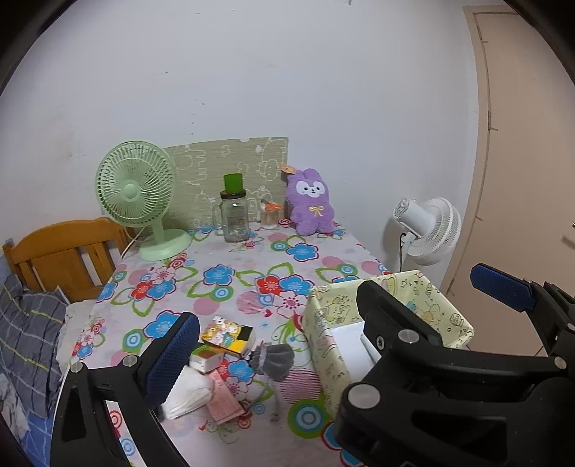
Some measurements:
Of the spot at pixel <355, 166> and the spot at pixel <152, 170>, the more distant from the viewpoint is the spot at pixel <355, 166>.
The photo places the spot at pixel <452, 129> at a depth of 746 mm.
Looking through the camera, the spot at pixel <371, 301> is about 93 mm away.
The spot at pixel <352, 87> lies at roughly 595 mm from the camera.
